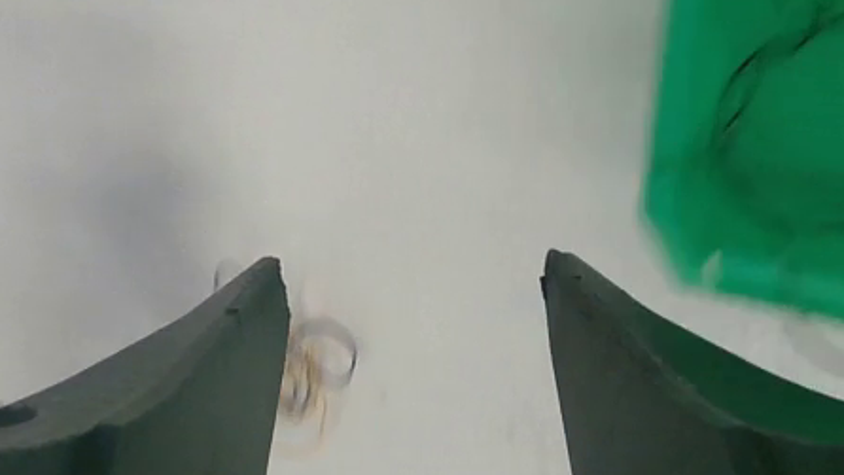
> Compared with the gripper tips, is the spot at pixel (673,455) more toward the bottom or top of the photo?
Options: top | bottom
bottom
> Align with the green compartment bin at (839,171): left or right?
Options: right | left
right
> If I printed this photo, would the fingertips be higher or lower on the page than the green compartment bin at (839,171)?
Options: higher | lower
lower
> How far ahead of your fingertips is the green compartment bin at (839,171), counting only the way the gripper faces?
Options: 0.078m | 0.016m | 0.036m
0.078m
